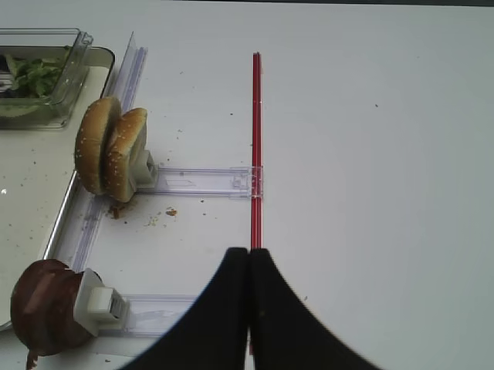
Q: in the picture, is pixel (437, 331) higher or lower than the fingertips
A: In the picture, pixel (437, 331) appears lower than the fingertips.
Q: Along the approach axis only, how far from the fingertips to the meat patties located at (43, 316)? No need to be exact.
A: 4 inches in the pointing direction.
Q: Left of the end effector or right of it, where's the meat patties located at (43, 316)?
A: That's left.
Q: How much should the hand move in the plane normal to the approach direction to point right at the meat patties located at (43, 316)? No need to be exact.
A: Move 5 inches left and 4 inches down.
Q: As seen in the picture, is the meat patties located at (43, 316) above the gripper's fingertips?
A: No.
